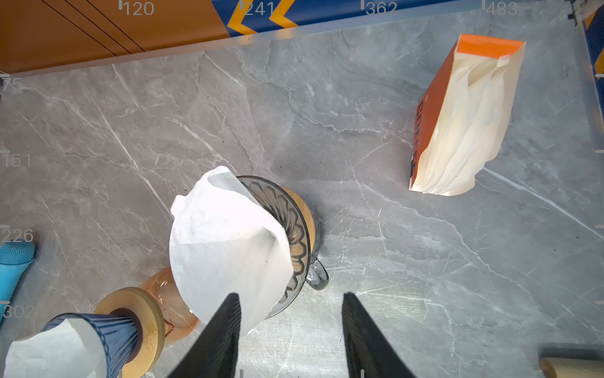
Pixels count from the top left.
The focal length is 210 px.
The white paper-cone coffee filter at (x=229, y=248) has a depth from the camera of 16 cm.
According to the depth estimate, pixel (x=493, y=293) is 28 cm from the camera.
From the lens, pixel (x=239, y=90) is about 39 cm away.
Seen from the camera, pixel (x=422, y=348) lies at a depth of 29 cm.
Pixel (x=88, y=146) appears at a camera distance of 43 cm.
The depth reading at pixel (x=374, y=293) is 31 cm.
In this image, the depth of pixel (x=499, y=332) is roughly 28 cm.
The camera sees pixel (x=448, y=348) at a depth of 28 cm.
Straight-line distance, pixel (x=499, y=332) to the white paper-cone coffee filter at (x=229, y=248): 36 cm.
